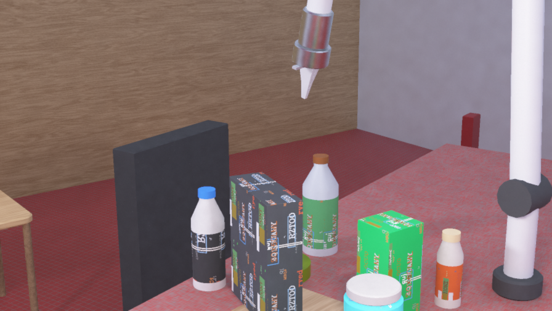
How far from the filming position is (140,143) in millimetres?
2877

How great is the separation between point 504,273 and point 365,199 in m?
0.524

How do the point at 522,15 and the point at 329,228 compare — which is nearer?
the point at 522,15

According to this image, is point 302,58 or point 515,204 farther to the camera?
point 302,58

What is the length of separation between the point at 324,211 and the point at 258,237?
0.992 ft

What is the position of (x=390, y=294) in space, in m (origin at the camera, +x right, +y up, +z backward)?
(0.148, -0.179, -1.030)

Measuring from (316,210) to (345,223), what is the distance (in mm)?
213

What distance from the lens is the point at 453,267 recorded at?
1307 millimetres

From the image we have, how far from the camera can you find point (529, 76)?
1269 mm

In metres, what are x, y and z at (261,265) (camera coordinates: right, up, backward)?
(-0.022, -0.170, -1.239)

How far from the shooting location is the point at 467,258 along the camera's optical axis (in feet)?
5.002

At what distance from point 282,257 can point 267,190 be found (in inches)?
4.21

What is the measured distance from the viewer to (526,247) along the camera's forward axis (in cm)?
134.0

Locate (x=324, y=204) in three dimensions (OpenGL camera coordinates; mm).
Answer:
(93, -93, -1510)

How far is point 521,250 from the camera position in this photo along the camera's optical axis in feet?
4.403

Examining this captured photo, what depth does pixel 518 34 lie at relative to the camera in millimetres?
1264

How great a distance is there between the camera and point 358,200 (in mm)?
1849

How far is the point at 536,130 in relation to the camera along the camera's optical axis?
1.293 metres

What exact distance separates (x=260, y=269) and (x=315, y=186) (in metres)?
0.305

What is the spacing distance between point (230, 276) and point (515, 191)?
1.719 ft

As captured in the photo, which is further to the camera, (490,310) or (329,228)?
(329,228)
